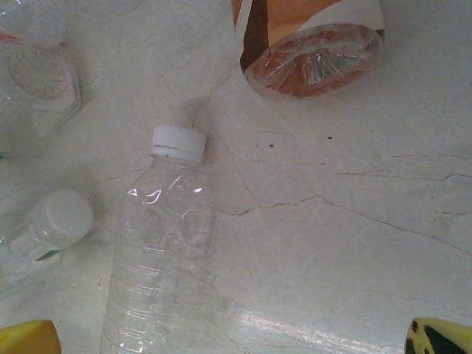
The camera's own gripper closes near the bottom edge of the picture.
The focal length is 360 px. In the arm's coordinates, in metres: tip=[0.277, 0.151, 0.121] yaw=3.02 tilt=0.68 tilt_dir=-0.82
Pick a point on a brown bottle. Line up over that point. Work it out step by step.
Brown bottle: pixel (309, 40)
Where the gripper would land: (342, 262)
Error right in the picture ≈ 0.004 m
Error up in the picture ≈ 0.093 m
Picture right, in the arm's axes = (cos(yaw), sin(yaw)) = (cos(3.02), sin(3.02)) = (-0.993, 0.121)
Picture up, in the arm's axes = (-sin(yaw), cos(yaw)) = (-0.121, -0.993)
Move = error right · picture right + error up · picture up = 0.004 · (-0.993, 0.121) + 0.093 · (-0.121, -0.993) = (-0.015, -0.092) m
New position = tip + move = (0.277, 0.151) + (-0.015, -0.092) = (0.262, 0.059) m
Length of the move = √((-0.015)² + (-0.092)²) = 0.093 m
Lined up to begin with (within 0.02 m)? 0.093 ≥ 0.02, so no
